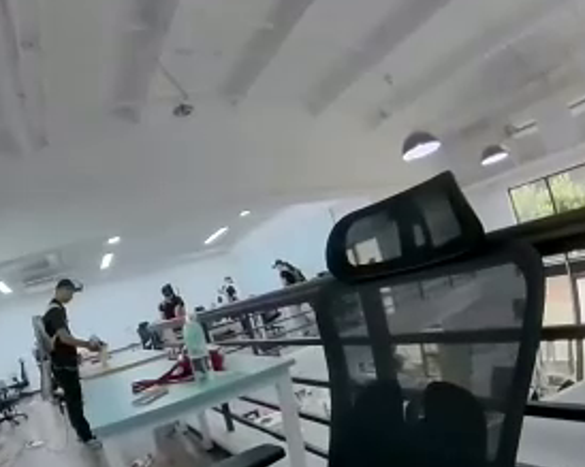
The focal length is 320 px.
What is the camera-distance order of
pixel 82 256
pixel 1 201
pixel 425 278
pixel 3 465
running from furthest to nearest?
pixel 82 256 → pixel 1 201 → pixel 3 465 → pixel 425 278

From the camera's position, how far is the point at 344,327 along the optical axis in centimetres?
74.9

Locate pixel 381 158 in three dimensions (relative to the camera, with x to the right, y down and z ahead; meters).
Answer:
(1.324, -1.112, 5.330)

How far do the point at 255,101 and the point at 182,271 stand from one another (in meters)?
2.576

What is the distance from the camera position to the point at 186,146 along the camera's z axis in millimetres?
3792

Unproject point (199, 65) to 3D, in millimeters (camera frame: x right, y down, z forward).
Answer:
(-779, -1719, 3215)

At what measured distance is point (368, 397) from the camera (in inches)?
26.43

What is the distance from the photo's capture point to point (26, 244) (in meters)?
2.482

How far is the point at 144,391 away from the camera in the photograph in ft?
3.228

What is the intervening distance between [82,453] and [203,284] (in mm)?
3325

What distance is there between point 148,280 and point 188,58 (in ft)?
9.846

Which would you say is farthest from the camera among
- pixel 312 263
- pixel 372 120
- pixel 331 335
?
pixel 312 263

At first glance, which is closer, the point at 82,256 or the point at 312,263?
the point at 82,256

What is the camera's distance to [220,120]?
408.9cm

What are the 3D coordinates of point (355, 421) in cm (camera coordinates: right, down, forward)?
(16.8, 39.5, 67.7)

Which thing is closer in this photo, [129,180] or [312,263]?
[129,180]

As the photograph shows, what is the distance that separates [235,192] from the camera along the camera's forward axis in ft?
13.636

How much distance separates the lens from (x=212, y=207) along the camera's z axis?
12.900 feet

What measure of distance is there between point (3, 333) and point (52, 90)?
3415mm

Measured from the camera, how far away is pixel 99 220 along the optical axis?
118.74 inches

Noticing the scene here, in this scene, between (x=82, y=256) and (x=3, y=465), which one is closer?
(x=3, y=465)

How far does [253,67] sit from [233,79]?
26.2 centimetres

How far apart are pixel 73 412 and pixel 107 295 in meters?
2.227
